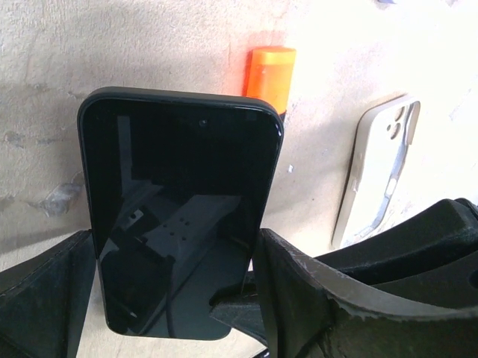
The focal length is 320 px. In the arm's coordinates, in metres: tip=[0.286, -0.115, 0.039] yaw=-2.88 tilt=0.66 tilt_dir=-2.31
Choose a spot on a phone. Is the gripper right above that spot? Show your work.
Phone: at (180, 216)
Where the gripper would land: (176, 236)
Error right in the image ~ -0.003 m
Error up in the image ~ 0.016 m
Image right, in the arm's axes = (cos(yaw), sin(yaw)) = (cos(-2.88), sin(-2.88)) = (-0.966, -0.259)
Image up, in the arm's axes = (-sin(yaw), cos(yaw)) = (0.259, -0.966)
Move = error right * image right + error up * image up = -0.003 * (-0.966, -0.259) + 0.016 * (0.259, -0.966) = (0.007, -0.015) m
Target = tip + move = (0.286, -0.115) + (0.007, -0.015) = (0.293, -0.130) m
Distance to move = sqrt(0.007**2 + (-0.015)**2) = 0.017 m
Lined up (within 0.02 m)? 0.017 < 0.02, so yes
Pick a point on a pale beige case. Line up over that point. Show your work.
Pale beige case: at (380, 168)
Where the gripper would land: (176, 236)
Error right in the image ~ 0.249 m
Error up in the image ~ -0.042 m (as if seen from straight overhead; perspective puts the point's pixel above the landing spot)
Image right, in the arm's axes = (cos(yaw), sin(yaw)) = (cos(-2.88), sin(-2.88)) = (-0.966, -0.259)
Image up, in the arm's axes = (-sin(yaw), cos(yaw)) = (0.259, -0.966)
Move = error right * image right + error up * image up = 0.249 * (-0.966, -0.259) + (-0.042) * (0.259, -0.966) = (-0.251, -0.024) m
Target = tip + move = (0.286, -0.115) + (-0.251, -0.024) = (0.035, -0.139) m
Distance to move = sqrt((-0.251)**2 + (-0.024)**2) = 0.252 m
Lined up before moving (within 0.02 m)? 0.252 >= 0.02, so no
